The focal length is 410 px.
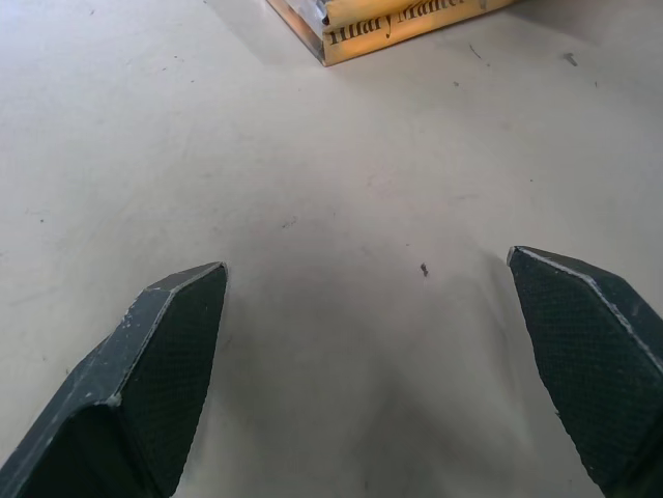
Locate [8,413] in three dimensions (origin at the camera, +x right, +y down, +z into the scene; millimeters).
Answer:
(-70, 35, 87)

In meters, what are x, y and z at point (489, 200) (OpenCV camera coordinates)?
(0.047, -0.015, 0.122)

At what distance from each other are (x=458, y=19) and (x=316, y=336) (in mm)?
138

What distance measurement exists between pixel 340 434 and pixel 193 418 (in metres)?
0.032

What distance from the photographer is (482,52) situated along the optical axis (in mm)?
155

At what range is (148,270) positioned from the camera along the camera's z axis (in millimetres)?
108

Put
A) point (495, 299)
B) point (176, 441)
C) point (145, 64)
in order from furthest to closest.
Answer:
1. point (145, 64)
2. point (495, 299)
3. point (176, 441)

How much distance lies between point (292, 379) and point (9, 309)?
0.072 meters

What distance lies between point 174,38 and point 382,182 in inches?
3.92

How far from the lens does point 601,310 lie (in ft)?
0.235

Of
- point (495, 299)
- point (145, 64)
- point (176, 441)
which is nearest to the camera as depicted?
point (176, 441)

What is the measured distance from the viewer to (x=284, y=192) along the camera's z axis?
0.400 feet

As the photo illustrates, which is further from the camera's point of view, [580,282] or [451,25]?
[451,25]

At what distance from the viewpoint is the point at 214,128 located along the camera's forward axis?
0.132 m

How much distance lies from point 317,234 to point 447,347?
45 millimetres

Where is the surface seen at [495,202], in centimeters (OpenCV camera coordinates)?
(4.9, -1.4, 12.1)

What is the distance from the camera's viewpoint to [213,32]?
155 millimetres

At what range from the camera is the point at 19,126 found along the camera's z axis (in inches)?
5.10

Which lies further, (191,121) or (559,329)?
(191,121)

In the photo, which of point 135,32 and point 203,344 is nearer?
point 203,344

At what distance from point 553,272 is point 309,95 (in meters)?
0.095

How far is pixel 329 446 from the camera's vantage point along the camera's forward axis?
89 mm

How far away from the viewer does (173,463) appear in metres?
0.070
